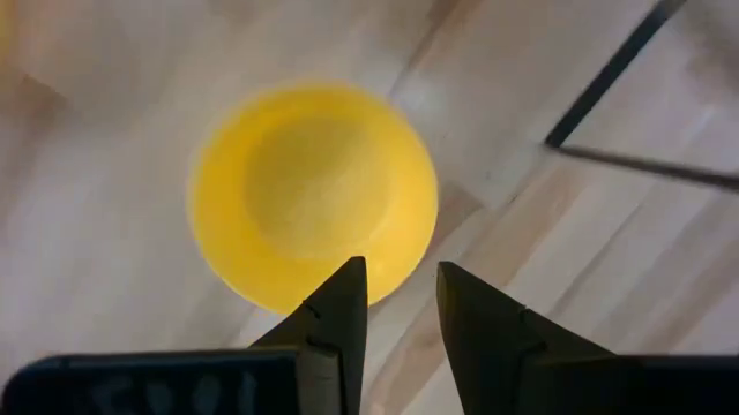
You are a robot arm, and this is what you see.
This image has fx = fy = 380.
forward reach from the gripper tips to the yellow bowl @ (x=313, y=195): 116 mm
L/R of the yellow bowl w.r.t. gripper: left
